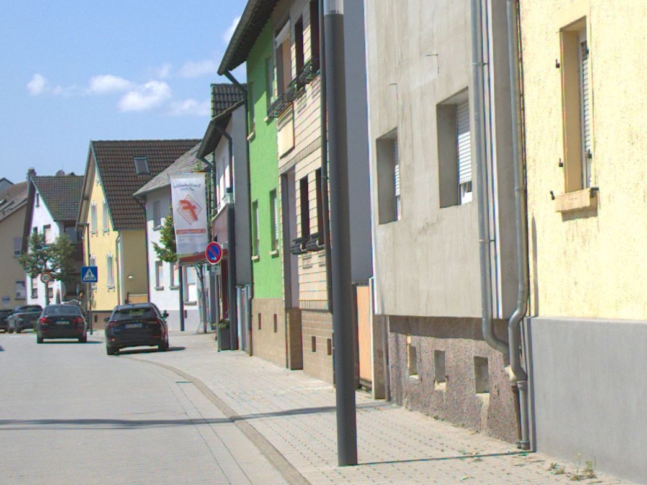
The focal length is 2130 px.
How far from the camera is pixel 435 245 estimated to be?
2371 centimetres

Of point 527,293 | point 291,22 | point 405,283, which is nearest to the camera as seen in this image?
point 527,293

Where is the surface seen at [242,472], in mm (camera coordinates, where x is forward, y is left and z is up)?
(18917, 721, -2035)

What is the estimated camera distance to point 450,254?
22.8m

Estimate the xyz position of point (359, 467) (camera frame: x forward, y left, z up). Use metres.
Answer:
(18.47, -0.31, -1.95)

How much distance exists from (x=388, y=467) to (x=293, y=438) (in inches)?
170

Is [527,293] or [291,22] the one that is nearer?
[527,293]

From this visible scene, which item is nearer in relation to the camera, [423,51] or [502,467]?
[502,467]

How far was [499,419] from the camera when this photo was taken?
68.2 ft

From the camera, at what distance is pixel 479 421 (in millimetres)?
22194

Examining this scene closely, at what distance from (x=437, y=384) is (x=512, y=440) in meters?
4.88

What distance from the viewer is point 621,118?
51.8 feet

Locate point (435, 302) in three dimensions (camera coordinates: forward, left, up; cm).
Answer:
(2400, -126, -68)

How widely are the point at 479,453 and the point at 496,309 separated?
1.63 meters

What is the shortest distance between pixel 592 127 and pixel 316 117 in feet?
73.2

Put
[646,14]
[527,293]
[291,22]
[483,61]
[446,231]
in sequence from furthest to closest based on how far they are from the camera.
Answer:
[291,22] > [446,231] > [483,61] > [527,293] > [646,14]

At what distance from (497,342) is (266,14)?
22.3 m

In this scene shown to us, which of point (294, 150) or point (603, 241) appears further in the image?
point (294, 150)

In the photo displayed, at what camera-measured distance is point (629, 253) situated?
51.2 feet

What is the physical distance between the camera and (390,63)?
27.3 metres

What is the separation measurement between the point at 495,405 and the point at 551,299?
282 centimetres

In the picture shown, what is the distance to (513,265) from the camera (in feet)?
62.9

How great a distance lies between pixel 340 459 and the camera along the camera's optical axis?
19607 mm
